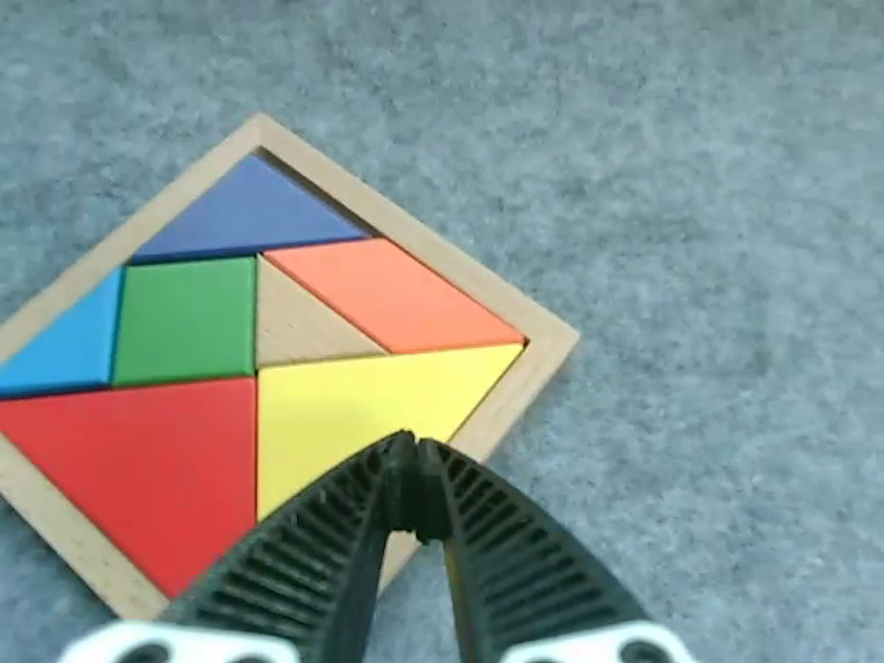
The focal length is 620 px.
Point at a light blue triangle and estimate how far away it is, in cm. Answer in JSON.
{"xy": [62, 351], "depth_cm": 15.9}
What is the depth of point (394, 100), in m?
0.204
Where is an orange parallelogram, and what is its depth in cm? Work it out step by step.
Pixel: (386, 293)
Edge pixels: (367, 335), (419, 261)
Size in the image = sqrt((419 - 367)^2 + (335 - 261)^2) = 90 px
Actual size ≈ 2.6 cm
Depth = focal length * actual size / size in the image = 620 * 2.6 / 90 = 17.9 cm
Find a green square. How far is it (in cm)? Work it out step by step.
Pixel: (185, 319)
Edge pixels: (118, 326), (254, 316)
Size in the image = sqrt((254 - 118)^2 + (326 - 316)^2) = 136 px
Actual size ≈ 3.5 cm
Depth = focal length * actual size / size in the image = 620 * 3.5 / 136 = 16.0 cm
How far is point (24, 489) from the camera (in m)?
0.146
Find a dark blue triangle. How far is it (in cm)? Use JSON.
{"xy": [246, 212], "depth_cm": 18.0}
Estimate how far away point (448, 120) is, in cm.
20.1
